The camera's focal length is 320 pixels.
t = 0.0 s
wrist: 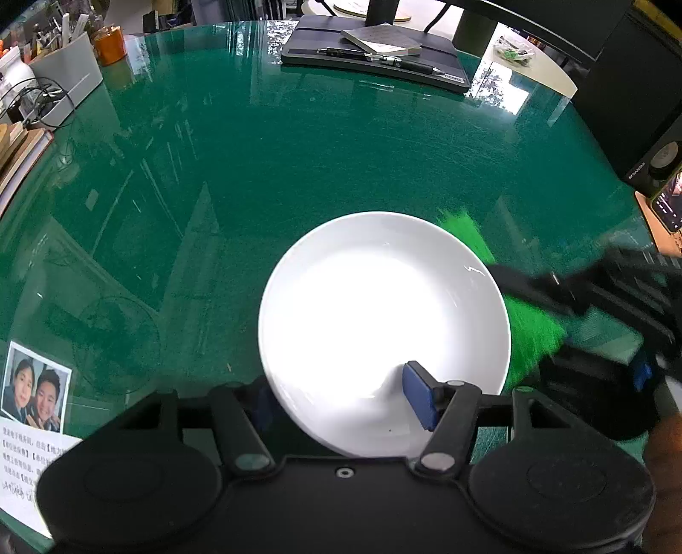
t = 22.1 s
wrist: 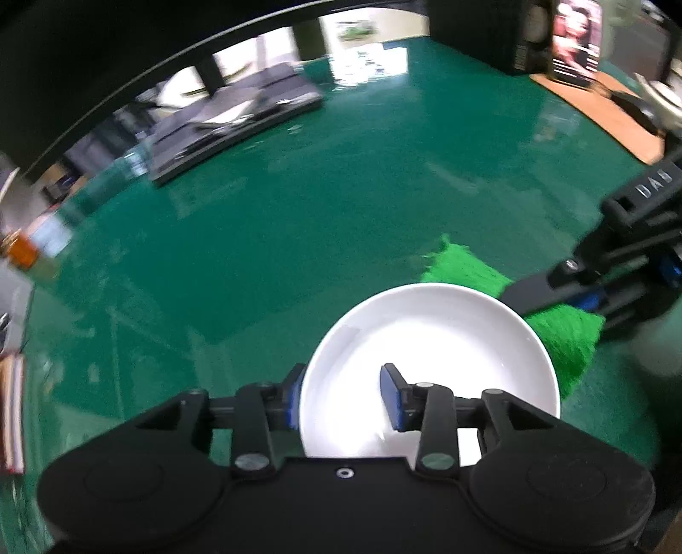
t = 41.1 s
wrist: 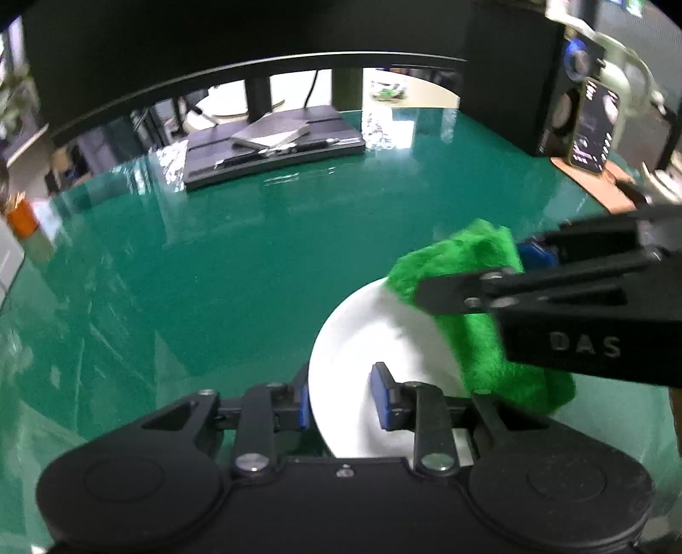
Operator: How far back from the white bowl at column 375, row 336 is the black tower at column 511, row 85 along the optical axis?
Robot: Roughly 21.1 cm.
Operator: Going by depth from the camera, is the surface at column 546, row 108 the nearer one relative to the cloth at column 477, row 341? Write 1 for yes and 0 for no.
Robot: 0
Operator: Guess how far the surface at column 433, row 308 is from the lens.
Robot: Roughly 14.6 cm from the viewpoint.
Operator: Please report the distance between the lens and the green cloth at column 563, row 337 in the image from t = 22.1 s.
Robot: 12.3 cm.
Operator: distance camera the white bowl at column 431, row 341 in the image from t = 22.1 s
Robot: I'd estimate 14.9 cm.
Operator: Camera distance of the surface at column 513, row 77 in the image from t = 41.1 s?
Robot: It's 35.8 cm away.
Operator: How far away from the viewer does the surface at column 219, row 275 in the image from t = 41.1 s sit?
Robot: Looks like 23.7 cm.
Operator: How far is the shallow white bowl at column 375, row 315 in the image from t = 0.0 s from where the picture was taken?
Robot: Roughly 15.2 cm from the viewpoint.
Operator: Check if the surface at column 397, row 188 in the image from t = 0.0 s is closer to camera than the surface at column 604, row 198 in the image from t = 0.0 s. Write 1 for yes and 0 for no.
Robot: 1
